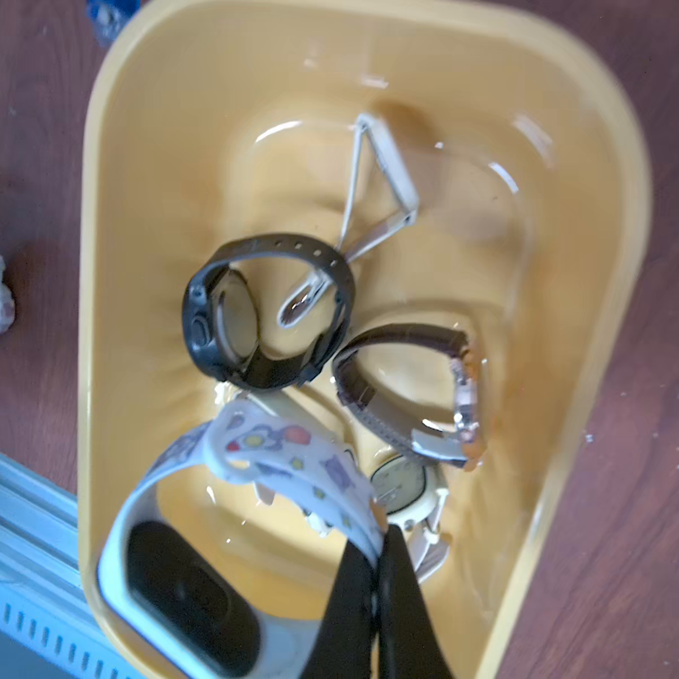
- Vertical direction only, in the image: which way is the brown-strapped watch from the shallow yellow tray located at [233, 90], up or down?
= down
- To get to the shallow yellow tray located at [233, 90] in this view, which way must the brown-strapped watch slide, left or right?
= left
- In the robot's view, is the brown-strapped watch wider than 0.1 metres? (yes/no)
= no
